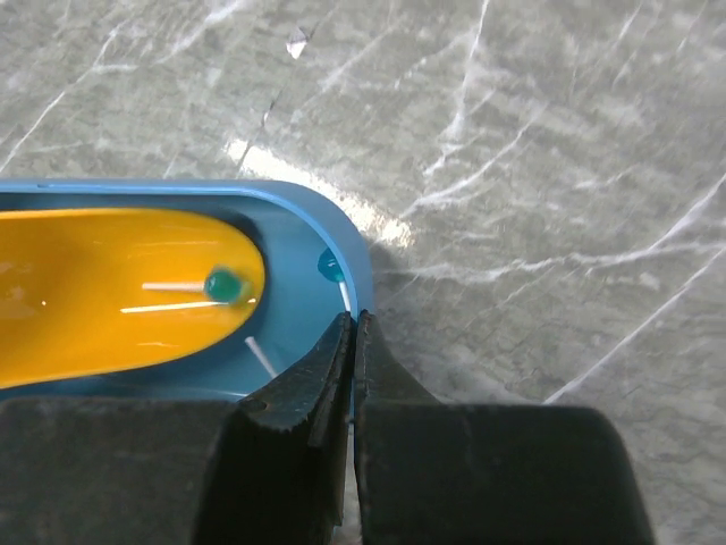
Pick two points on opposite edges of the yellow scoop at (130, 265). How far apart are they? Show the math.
Physical size ≈ 5.9 cm
Opposite edges: (128, 209), (134, 368)
Apparent size = sqrt((134 - 128)^2 + (368 - 209)^2) = 159 px
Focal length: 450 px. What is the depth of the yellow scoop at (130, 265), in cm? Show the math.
Depth = focal length * physical size / apparent size = 450 * 5.9 / 159 = 16.7 cm
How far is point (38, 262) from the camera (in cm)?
16.2
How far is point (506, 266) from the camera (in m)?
0.203
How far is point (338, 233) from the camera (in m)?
0.149
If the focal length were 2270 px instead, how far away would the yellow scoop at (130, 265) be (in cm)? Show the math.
Depth = focal length * physical size / apparent size = 2270 * 5.9 / 159 = 84.2 cm
